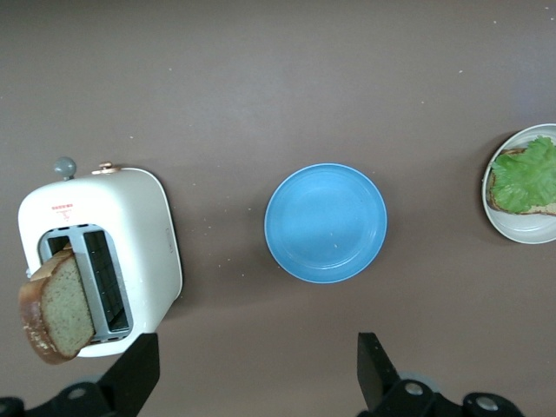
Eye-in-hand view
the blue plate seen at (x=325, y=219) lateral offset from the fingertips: Right 8 cm
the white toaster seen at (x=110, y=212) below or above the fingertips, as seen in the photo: Above
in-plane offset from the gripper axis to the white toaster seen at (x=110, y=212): Left 19 cm and up 4 cm
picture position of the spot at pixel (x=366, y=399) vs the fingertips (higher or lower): Lower
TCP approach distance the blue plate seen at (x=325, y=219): 39 cm
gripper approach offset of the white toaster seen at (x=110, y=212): 22 cm
